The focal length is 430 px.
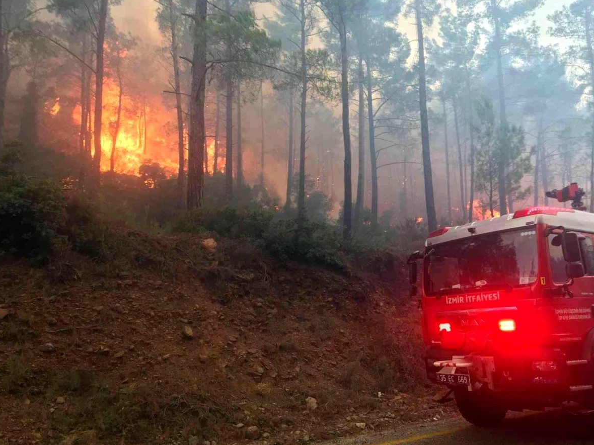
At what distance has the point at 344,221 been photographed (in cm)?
1866

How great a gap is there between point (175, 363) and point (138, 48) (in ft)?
130

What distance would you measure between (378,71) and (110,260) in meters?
25.2

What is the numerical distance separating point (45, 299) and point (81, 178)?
21.0 ft

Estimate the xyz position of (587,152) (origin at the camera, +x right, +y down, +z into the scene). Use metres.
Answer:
(33.71, -8.17, 49.49)

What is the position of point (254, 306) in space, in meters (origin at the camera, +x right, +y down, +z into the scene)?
(-0.95, 1.87, 9.58)

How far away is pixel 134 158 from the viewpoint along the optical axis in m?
40.5

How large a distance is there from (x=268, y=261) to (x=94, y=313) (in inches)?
185

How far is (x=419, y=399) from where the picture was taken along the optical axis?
26.2 feet

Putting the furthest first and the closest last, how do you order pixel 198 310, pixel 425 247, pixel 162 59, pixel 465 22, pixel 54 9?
pixel 162 59
pixel 465 22
pixel 54 9
pixel 198 310
pixel 425 247

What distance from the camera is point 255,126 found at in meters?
51.2

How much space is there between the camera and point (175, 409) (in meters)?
6.17

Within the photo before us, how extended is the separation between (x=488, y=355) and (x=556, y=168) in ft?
194

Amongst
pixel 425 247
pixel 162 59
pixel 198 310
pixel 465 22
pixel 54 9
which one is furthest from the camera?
pixel 162 59

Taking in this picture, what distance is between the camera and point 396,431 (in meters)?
6.33

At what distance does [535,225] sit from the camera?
17.8ft

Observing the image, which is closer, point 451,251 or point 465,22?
point 451,251

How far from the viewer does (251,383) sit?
7.38 meters

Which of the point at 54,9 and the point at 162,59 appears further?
the point at 162,59

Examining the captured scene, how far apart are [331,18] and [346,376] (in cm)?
1689

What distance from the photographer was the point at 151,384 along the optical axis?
256 inches

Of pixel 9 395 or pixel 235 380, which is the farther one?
pixel 235 380

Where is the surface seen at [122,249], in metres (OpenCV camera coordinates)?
(-3.76, 0.58, 9.23)
